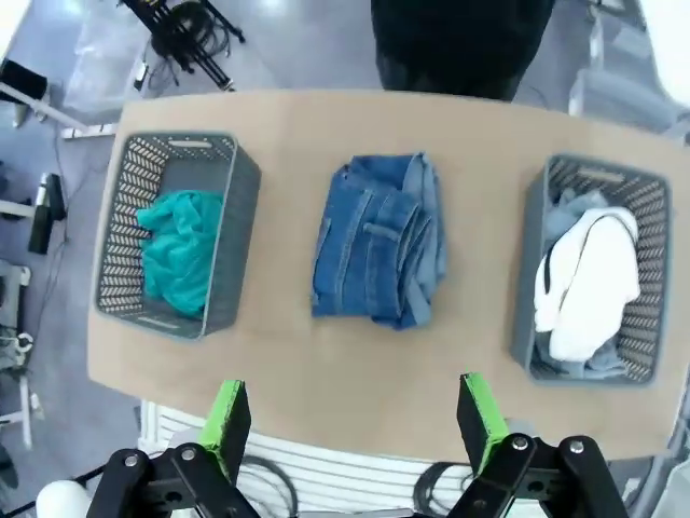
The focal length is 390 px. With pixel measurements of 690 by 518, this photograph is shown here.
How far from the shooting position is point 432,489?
69.4cm

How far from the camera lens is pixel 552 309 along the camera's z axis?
428mm

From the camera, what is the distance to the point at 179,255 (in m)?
0.572

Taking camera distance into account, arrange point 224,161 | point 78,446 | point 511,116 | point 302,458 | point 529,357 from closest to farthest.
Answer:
point 529,357, point 511,116, point 224,161, point 302,458, point 78,446

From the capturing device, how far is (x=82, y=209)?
1.725m

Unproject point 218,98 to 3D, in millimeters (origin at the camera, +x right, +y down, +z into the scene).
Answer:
(-239, -306, 670)

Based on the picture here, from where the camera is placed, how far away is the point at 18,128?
189.4cm

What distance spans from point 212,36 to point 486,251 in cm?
178.4

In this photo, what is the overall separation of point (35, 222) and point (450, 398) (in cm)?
228.2

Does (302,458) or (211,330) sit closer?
(211,330)

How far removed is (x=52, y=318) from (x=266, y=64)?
5.785ft

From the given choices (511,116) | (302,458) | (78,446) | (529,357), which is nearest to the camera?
(529,357)

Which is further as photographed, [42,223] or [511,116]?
[42,223]

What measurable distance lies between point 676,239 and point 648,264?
0.149 metres

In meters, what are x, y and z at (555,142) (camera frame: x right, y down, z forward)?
(0.356, -0.197, 0.569)

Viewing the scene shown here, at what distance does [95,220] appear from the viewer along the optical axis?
170.4 cm

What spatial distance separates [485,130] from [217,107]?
48.4 centimetres

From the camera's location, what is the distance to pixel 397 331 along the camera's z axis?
23.37 inches

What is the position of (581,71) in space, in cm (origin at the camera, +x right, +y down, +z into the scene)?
(98.4, -78.0, 127.0)

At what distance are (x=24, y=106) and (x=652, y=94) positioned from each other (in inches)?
143.59

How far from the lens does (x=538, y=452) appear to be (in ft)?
0.296

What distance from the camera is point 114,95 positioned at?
168.9 cm

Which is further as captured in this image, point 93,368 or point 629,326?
point 93,368
